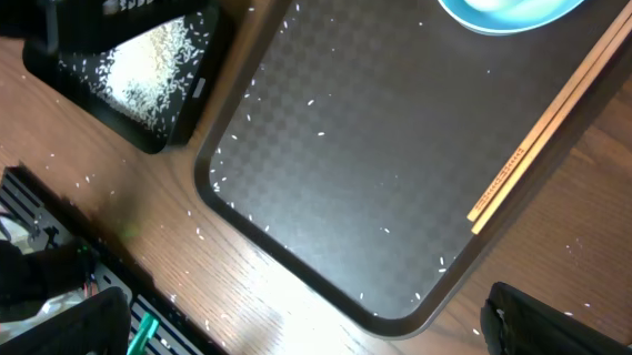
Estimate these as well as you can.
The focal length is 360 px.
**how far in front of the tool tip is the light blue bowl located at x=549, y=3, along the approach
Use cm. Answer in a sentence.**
In the gripper's forward direction, the gap from the tips to the light blue bowl located at x=549, y=3 measures 22.8 cm.

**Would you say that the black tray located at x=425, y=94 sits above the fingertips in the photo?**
Yes.

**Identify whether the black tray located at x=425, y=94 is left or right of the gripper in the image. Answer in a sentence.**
With respect to the fingers, the black tray located at x=425, y=94 is located on the right.

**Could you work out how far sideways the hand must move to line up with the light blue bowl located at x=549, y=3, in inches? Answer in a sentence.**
The sideways correction needed to align the end effector with the light blue bowl located at x=549, y=3 is 7.3 in to the right.

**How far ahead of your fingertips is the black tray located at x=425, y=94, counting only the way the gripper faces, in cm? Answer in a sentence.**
The axial distance from the jaws to the black tray located at x=425, y=94 is 26.2 cm.

